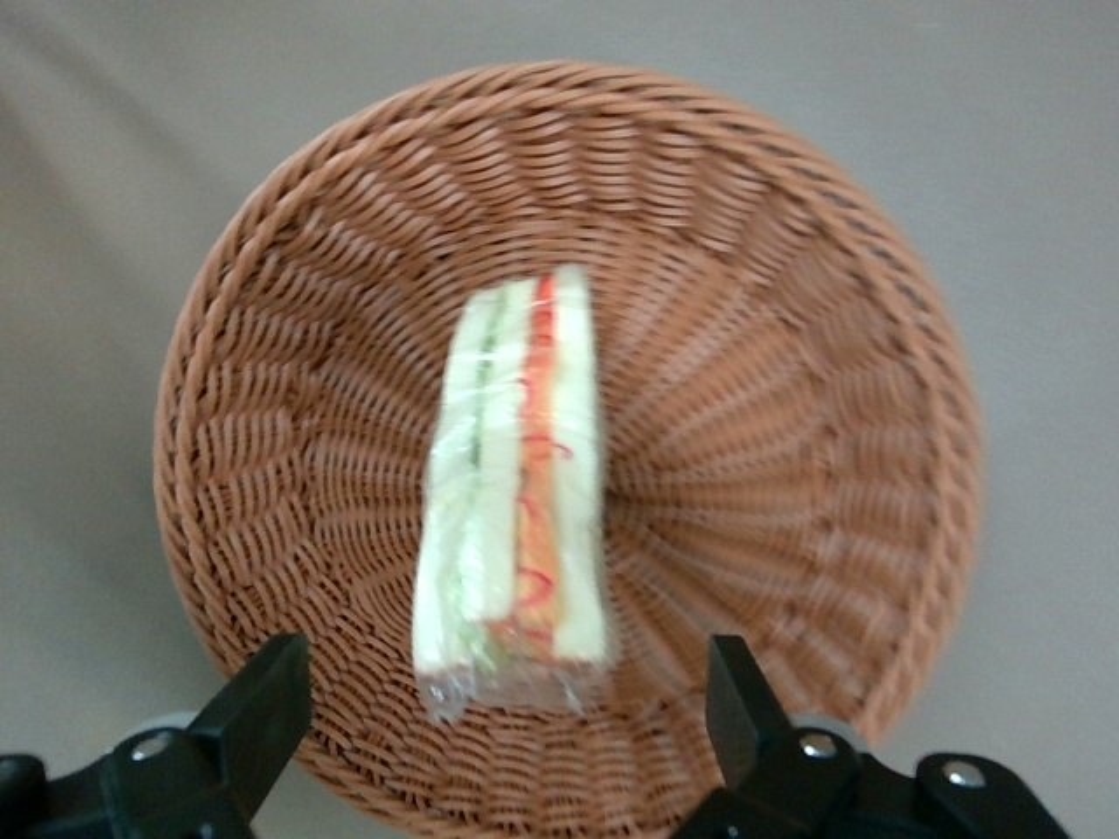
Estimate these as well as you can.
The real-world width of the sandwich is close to 2.1 inches.
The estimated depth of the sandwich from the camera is 7.4 inches.
